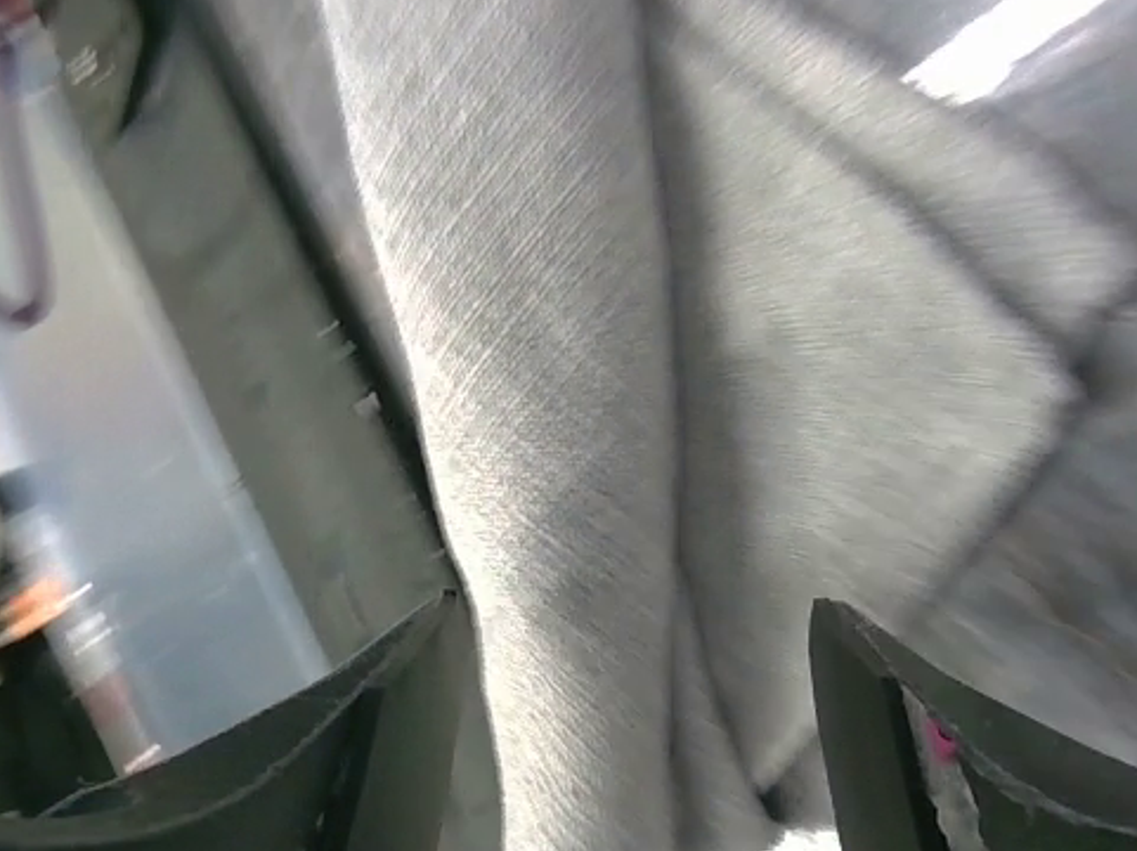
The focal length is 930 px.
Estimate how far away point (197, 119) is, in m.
0.28
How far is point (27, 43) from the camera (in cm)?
35.9
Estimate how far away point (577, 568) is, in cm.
15.8
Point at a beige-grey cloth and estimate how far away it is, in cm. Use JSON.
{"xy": [743, 308], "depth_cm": 16.5}
